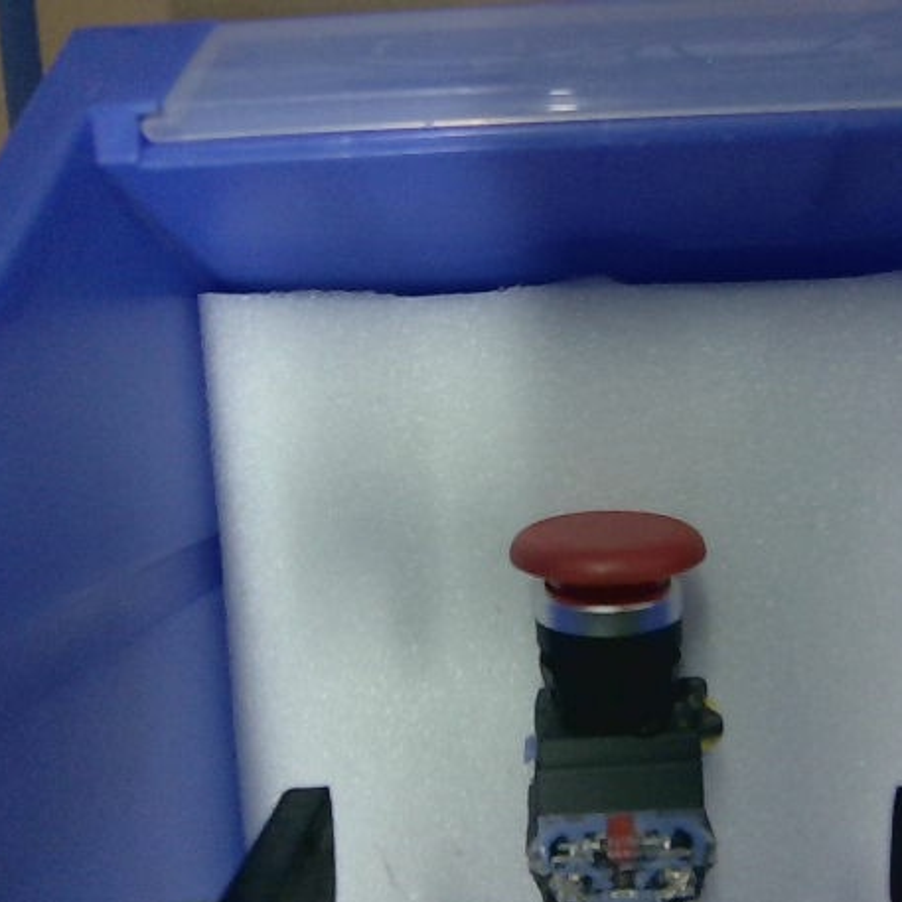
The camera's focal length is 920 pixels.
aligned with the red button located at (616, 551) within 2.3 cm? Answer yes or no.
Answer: No.
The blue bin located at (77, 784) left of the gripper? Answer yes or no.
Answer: Yes.
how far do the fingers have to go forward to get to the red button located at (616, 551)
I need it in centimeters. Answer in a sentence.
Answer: Counting only the direction the gripper points, the red button located at (616, 551) is ahead of the jaw tips by 1.6 cm.
